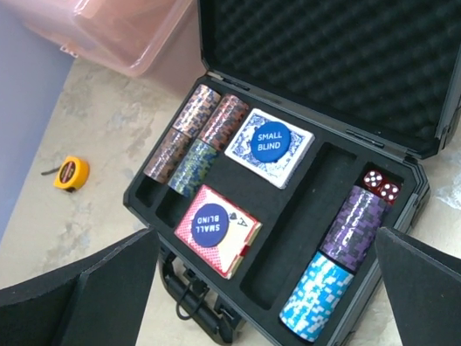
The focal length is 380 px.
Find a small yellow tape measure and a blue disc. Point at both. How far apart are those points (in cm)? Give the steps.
Small yellow tape measure: at (72, 173), depth: about 63.5 cm
Blue disc: at (270, 141), depth: about 41.8 cm
Difference in the image plane: about 34.0 cm
Depth difference = 63.5 - 41.8 = 21.7 cm
Straight-line distance = sqrt(difference in the image plane^2 + depth difference^2) = sqrt(34.0^2 + 21.7^2) = 40.3 cm
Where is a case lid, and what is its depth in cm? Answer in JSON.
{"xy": [339, 7], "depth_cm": 36.6}
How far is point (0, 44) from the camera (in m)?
0.727
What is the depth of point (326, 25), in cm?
38.4
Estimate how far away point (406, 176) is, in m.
0.347
